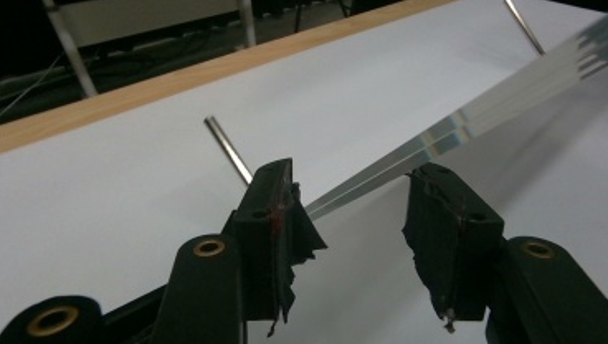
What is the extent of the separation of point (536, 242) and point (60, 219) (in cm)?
23.0

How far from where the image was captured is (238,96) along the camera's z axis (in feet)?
1.011

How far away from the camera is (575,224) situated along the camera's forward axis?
0.622ft

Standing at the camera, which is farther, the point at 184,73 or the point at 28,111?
the point at 28,111

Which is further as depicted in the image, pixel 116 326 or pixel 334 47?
pixel 334 47

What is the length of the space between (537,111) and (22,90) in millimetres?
2084

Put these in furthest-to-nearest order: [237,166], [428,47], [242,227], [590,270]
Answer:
[428,47]
[237,166]
[590,270]
[242,227]

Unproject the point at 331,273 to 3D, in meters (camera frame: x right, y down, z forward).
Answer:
(0.013, 0.049, 0.172)

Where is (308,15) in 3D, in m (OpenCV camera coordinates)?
(0.030, -1.035, 2.394)

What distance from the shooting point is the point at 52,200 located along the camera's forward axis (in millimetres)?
218

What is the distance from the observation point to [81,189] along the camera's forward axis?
0.738 feet

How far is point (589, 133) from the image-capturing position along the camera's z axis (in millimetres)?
254

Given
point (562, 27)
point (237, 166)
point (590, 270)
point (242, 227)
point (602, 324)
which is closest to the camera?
point (602, 324)

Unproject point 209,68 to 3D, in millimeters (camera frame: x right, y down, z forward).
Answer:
(-103, -112, 397)

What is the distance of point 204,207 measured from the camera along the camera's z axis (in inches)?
8.25

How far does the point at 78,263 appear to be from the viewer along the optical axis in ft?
0.599

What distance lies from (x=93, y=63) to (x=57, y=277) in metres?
2.069

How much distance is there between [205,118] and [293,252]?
0.209m

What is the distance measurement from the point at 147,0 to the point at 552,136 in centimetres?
170.8

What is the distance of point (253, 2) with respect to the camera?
2.283 meters

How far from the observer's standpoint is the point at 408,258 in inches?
6.96

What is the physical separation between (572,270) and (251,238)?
0.199 feet

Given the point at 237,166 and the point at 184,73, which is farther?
the point at 184,73
